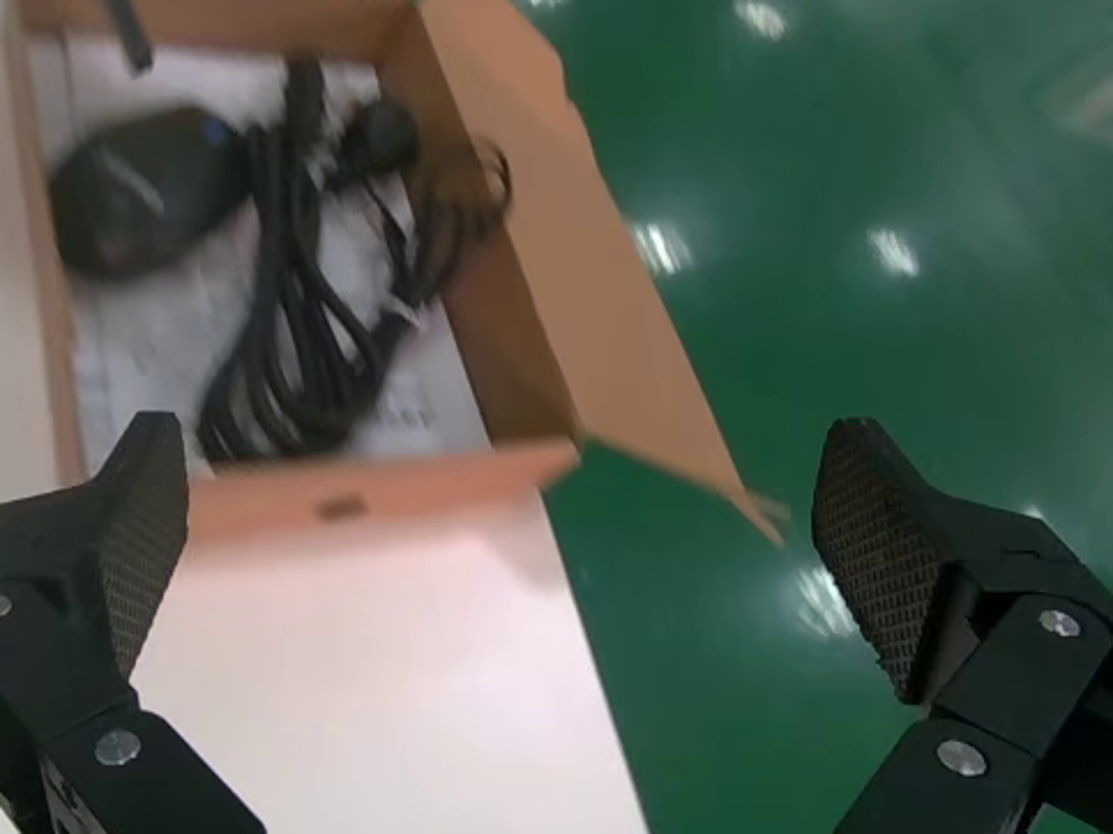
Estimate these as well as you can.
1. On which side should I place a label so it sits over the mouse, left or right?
Left.
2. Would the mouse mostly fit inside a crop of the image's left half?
Yes.
